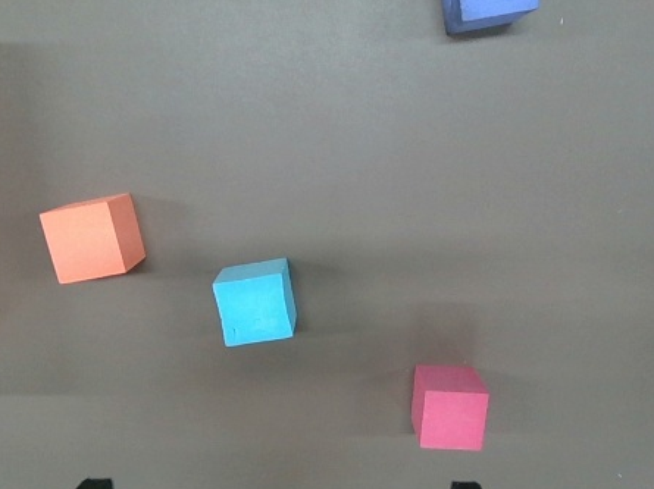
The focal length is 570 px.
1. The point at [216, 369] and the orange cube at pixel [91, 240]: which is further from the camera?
the point at [216, 369]
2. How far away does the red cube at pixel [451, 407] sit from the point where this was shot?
51.0 cm
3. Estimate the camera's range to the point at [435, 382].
52.8 cm
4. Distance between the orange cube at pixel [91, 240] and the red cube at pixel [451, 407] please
34.7 cm
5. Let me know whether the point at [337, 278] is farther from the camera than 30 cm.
yes
